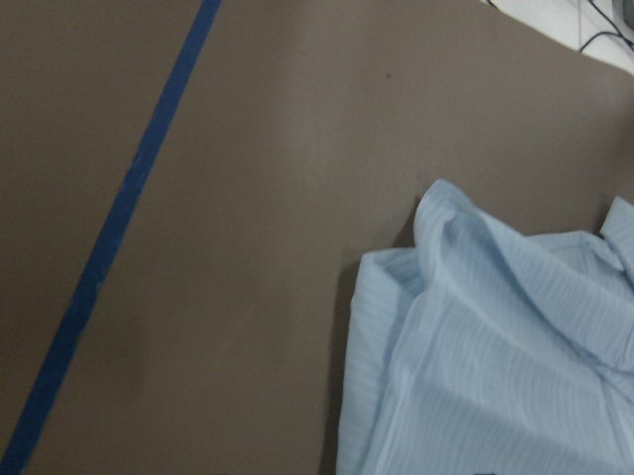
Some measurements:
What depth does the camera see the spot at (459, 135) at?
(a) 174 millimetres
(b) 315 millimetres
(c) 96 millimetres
(b) 315 millimetres
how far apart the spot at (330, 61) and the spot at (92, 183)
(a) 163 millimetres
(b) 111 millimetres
(a) 163 millimetres
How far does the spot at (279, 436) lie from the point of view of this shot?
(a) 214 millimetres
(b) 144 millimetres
(a) 214 millimetres
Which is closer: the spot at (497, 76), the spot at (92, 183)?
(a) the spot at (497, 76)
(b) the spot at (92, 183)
(b) the spot at (92, 183)
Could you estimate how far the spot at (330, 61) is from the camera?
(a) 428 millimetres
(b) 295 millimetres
(b) 295 millimetres
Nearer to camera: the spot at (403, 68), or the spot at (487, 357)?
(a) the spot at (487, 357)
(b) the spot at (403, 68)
(a) the spot at (487, 357)
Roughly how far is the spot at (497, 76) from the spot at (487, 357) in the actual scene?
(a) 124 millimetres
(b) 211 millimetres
(b) 211 millimetres
